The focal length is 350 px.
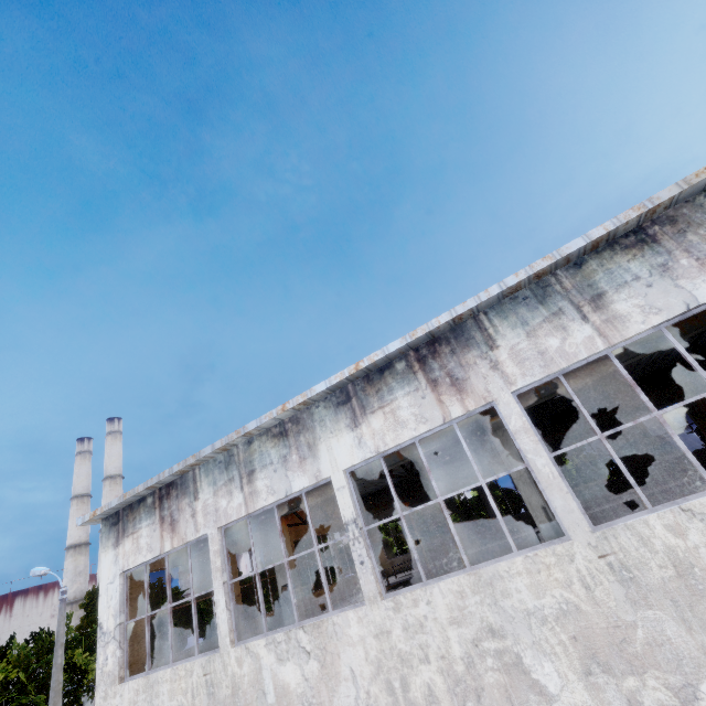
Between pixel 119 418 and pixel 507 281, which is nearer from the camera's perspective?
pixel 507 281

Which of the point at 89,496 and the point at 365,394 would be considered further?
the point at 89,496

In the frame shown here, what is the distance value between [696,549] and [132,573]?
14.5 meters

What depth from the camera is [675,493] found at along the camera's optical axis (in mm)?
18750

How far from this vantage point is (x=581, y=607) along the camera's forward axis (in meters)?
5.59

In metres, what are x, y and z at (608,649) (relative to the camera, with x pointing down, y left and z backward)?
(4.45, -3.84, -5.30)

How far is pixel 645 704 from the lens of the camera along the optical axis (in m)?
4.96

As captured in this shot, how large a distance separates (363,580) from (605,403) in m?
20.8

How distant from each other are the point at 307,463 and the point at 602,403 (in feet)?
68.0

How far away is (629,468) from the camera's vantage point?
1997cm

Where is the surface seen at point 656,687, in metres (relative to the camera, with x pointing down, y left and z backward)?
(4.71, -4.27, -4.96)

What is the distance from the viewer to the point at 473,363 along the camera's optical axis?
7.59 meters

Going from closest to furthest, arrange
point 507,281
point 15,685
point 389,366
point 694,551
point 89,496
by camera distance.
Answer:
point 694,551 → point 507,281 → point 389,366 → point 15,685 → point 89,496

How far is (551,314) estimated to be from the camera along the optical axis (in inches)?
282

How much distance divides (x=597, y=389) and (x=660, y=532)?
17480mm

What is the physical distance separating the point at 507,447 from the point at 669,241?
223 inches

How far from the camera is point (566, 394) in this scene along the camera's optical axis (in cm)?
1886

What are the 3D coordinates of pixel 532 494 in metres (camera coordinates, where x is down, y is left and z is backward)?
(3.53, -4.47, -8.80)

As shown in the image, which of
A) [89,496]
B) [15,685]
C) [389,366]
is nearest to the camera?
[389,366]

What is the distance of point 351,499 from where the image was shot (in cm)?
796

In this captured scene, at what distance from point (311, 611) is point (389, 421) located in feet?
48.5

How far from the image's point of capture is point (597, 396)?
2173cm

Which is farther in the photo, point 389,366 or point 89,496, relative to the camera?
point 89,496
